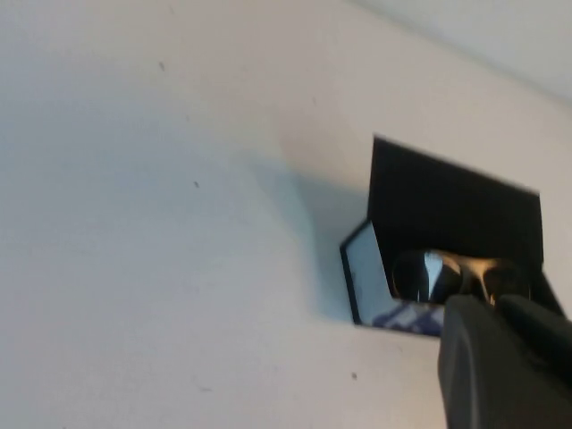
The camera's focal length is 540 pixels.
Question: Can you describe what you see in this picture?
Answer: A black open box-like object with something shiny inside sits on a pale, speckled surface, with a dark gripper part reaching in from the lower right.

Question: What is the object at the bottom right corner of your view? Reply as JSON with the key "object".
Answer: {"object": "a dark gripper finger or jaw, probably your own"}

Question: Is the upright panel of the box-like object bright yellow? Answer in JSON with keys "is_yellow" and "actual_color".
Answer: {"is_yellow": false, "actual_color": "black"}

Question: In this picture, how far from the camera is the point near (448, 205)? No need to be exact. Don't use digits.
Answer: thirty-six centimetres

